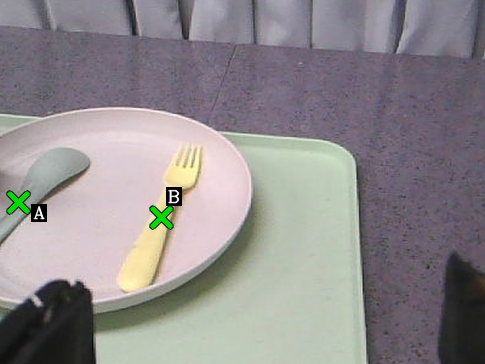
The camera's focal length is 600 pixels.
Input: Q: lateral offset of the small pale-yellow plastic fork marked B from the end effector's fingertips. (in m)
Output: Something like 0.070 meters to the left.
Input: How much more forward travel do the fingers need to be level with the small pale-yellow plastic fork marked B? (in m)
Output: About 0.293 meters.
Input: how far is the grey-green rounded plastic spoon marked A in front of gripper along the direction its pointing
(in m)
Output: Something like 0.307 meters.
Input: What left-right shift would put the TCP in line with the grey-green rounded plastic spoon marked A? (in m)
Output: 0.178 meters to the left to line up with the grey-green rounded plastic spoon marked A.
